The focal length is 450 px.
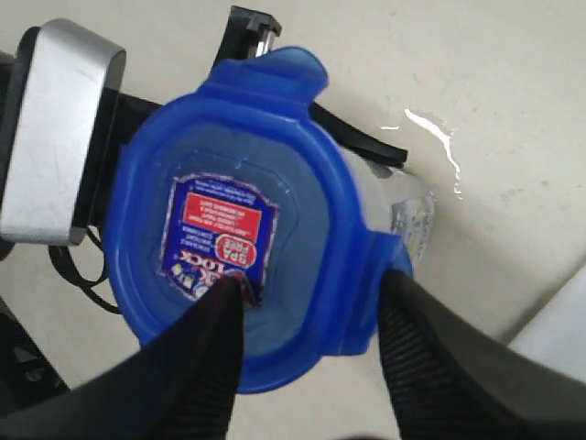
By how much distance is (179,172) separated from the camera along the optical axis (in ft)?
0.455

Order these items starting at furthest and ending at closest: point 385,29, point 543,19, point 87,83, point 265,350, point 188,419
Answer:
point 385,29 → point 543,19 → point 87,83 → point 265,350 → point 188,419

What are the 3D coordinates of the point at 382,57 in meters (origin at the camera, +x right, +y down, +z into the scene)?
(0.057, -0.092, 0.288)

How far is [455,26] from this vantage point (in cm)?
27.0

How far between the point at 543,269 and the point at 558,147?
68mm

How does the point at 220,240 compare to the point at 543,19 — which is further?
the point at 543,19

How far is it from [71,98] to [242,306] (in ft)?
0.302

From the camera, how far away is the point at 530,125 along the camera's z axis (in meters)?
0.256

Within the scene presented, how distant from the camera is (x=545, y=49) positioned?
9.91 inches

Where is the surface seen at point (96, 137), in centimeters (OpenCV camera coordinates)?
(-6.8, -2.2, 15.8)

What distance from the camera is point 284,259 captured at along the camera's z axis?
125mm

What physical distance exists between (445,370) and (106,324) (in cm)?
37.5

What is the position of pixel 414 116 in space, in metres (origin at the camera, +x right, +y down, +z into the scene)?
(0.076, -0.053, 0.281)

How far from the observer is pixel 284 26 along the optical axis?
31.4cm

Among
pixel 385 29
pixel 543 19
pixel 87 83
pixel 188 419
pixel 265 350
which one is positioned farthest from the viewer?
pixel 385 29

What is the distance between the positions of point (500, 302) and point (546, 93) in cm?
12.1

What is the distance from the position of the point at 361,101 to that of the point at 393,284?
0.679 ft

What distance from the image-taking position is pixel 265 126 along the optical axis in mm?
124

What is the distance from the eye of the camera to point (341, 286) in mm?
120

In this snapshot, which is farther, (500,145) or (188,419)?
(500,145)

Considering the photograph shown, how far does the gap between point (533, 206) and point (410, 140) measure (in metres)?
0.078

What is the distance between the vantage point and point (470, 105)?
0.268m

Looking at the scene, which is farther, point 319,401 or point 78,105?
point 319,401
